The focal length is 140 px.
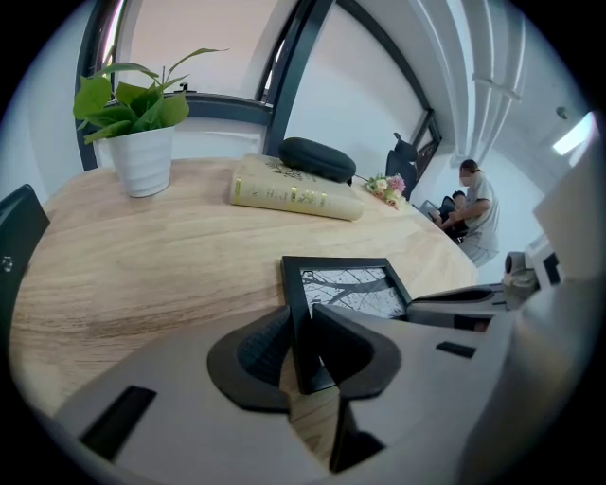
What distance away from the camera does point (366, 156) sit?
1.118 meters

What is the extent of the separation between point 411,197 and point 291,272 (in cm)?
303.5

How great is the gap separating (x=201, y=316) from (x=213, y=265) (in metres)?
0.048

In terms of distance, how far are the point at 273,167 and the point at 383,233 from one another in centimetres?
25.4

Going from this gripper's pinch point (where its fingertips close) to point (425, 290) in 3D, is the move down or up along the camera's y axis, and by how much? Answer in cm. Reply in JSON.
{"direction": "down", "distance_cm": 3.0}

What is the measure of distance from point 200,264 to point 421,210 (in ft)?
11.297

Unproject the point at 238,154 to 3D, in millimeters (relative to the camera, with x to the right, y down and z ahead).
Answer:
(-336, -445, 645)

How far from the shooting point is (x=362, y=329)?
0.065 metres

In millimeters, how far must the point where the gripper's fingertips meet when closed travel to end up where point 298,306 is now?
11

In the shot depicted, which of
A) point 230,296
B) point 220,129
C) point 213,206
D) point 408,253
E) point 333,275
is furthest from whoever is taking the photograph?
point 220,129

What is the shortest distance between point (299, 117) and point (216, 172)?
691 millimetres

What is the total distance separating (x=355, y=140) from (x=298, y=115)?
0.538 metres

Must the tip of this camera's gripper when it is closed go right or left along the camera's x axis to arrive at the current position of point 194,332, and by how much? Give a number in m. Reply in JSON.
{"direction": "left", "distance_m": 0.085}

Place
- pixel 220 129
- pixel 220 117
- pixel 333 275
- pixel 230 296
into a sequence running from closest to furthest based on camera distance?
1. pixel 230 296
2. pixel 333 275
3. pixel 220 117
4. pixel 220 129

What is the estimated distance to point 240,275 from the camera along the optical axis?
0.123 metres

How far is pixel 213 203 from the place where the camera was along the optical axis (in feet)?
0.604

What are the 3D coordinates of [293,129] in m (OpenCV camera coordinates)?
(-0.053, -0.622, 0.683)

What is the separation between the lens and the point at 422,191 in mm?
2048

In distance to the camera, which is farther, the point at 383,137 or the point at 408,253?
the point at 383,137

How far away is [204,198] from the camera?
18.5 centimetres

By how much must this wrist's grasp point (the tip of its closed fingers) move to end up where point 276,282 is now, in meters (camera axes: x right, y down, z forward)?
(-0.032, -0.013, 0.020)

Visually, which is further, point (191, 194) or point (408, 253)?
point (408, 253)

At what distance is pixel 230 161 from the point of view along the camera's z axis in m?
0.320

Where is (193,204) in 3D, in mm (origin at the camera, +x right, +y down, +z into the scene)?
(-153, -51, 170)

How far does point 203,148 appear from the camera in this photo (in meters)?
0.529

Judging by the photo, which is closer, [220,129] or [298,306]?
[298,306]

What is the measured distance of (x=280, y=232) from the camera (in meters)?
0.182
